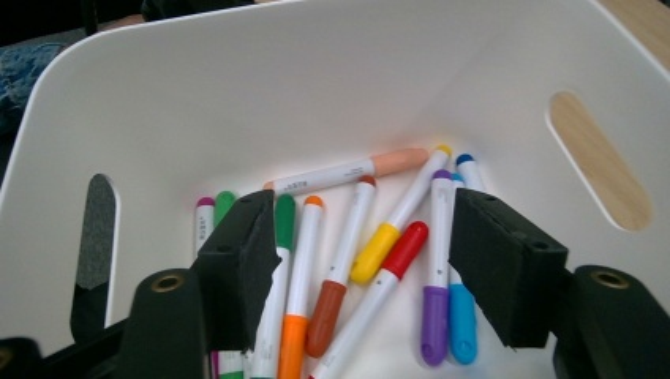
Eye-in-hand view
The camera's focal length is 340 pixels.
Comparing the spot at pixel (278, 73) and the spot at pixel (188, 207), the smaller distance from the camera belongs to the spot at pixel (278, 73).
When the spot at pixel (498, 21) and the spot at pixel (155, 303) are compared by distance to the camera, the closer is the spot at pixel (155, 303).
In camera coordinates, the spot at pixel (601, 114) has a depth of 17 centimetres.
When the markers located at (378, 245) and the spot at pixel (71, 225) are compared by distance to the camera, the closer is the spot at pixel (71, 225).
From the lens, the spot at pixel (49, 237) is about 14 centimetres away.
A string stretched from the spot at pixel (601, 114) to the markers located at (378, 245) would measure 15 centimetres.
